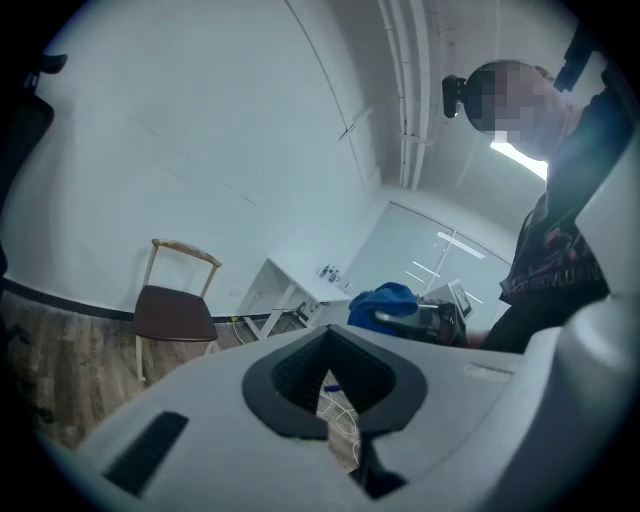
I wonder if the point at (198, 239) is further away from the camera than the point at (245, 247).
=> No
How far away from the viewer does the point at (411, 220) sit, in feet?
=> The camera is 6.5 ft from the point at (411, 220).
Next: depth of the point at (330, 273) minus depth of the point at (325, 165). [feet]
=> Approximately 2.9 ft.
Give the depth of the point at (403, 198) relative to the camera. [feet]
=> Depth: 6.9 ft.
